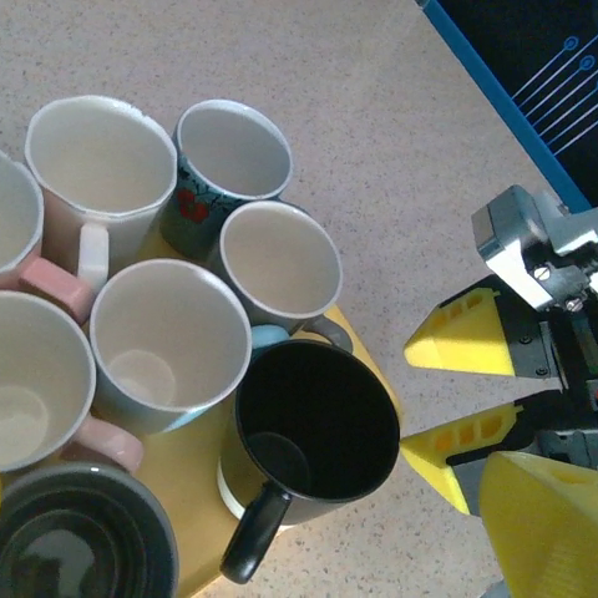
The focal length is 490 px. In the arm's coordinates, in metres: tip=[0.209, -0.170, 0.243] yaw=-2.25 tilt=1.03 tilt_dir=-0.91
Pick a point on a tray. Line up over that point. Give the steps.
Tray: at (182, 457)
Going straight down, the gripper lands at: (119, 527)
Offset right in the image ≈ 0.049 m
Offset up in the image ≈ 0.050 m
Image right, in the arm's axes = (cos(yaw), sin(yaw)) = (cos(-2.25), sin(-2.25)) = (-0.628, -0.778)
Image up, in the arm's axes = (-sin(yaw), cos(yaw)) = (0.778, -0.628)
Move = offset right * image right + offset up * image up = 0.049 * (-0.628, -0.778) + 0.050 * (0.778, -0.628) = (0.008, -0.070) m
Goal = tip + move = (0.209, -0.170) + (0.008, -0.070) = (0.217, -0.240) m
Distance to move = sqrt(0.008^2 + (-0.070)^2) = 0.070 m
Already lined up (within 0.02 m)? 0.070 >= 0.02, so no
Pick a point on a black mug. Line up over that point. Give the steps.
Black mug: at (312, 436)
Going straight down, the gripper lands at: (119, 527)
Offset right in the image ≈ 0.127 m
Offset up in the image ≈ 0.064 m
Image right, in the arm's axes = (cos(yaw), sin(yaw)) = (cos(-2.25), sin(-2.25)) = (-0.628, -0.778)
Image up, in the arm's axes = (-sin(yaw), cos(yaw)) = (0.778, -0.628)
Move = offset right * image right + offset up * image up = 0.127 * (-0.628, -0.778) + 0.064 * (0.778, -0.628) = (-0.030, -0.139) m
Goal = tip + move = (0.209, -0.170) + (-0.030, -0.139) = (0.179, -0.309) m
Distance to move = sqrt((-0.030)^2 + (-0.139)^2) = 0.142 m
Already lined up (within 0.02 m)? 0.142 >= 0.02, so no
